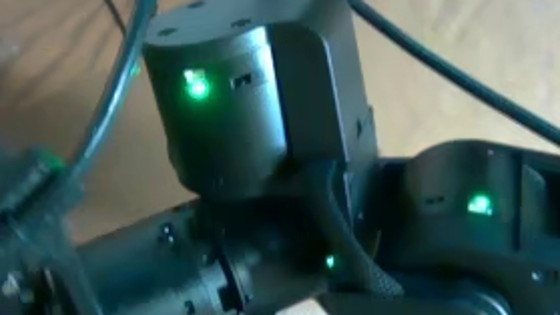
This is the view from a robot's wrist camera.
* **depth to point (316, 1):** 229 mm.
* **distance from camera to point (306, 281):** 253 mm.
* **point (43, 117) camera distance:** 463 mm.
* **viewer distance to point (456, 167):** 252 mm.
